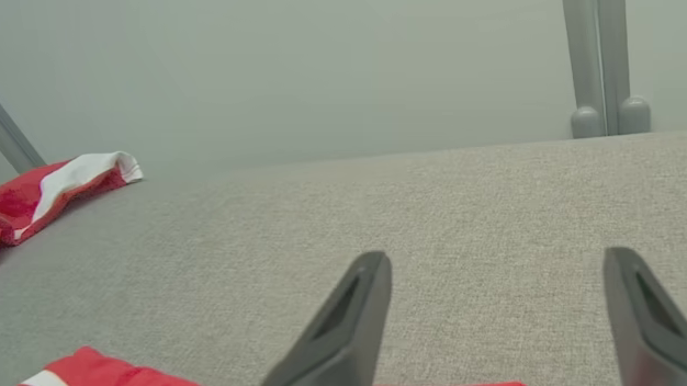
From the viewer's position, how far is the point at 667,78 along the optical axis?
599mm

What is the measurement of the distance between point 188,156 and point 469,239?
0.724 metres

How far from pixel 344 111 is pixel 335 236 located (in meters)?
0.459

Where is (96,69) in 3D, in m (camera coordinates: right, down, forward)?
(-0.359, -0.182, 0.917)

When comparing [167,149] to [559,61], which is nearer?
[559,61]

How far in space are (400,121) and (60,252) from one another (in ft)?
1.423

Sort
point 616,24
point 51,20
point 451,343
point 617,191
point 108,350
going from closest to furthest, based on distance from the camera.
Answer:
point 451,343, point 617,191, point 108,350, point 616,24, point 51,20

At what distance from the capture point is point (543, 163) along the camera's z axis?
1.170 ft

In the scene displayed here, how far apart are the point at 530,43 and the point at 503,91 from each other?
0.072m

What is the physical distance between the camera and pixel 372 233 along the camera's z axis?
1.139 ft

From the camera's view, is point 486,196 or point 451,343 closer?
point 451,343

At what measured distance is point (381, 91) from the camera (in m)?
0.756

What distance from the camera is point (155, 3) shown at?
0.813 m

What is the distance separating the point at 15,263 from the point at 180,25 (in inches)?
16.40

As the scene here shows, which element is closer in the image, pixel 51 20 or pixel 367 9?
pixel 367 9

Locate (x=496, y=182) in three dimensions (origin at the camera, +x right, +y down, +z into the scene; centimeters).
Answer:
(10.2, -0.7, 35.3)

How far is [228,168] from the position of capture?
0.934 m

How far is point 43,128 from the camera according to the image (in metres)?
1.031

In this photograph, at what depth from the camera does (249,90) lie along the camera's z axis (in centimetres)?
83.6

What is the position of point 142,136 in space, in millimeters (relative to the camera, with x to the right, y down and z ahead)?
(-311, -88, 961)

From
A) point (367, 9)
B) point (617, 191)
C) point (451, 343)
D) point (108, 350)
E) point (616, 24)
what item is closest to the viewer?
point (451, 343)

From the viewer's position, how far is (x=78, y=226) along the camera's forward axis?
0.547 m

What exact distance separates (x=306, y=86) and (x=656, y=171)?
56.6cm
